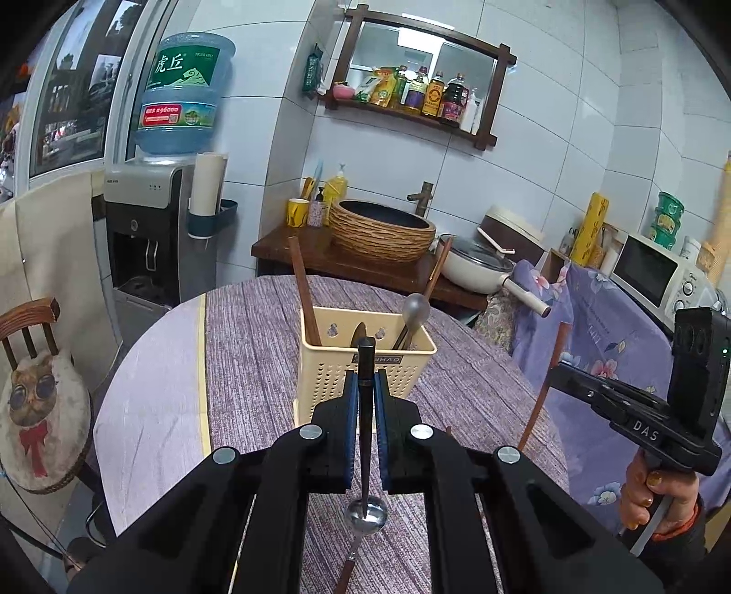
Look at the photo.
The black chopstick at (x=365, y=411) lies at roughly 5 inches from the camera.
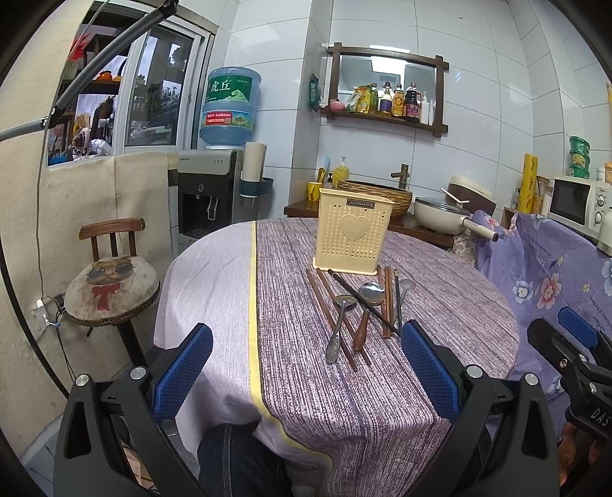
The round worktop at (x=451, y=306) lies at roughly 15 inches from the camera.
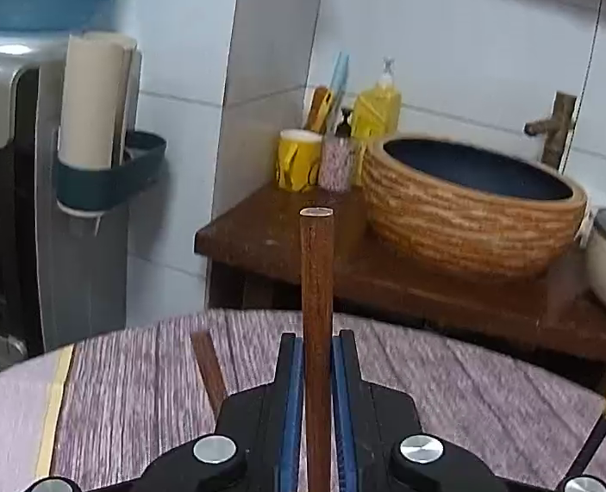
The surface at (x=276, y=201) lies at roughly 38 inches from the camera.
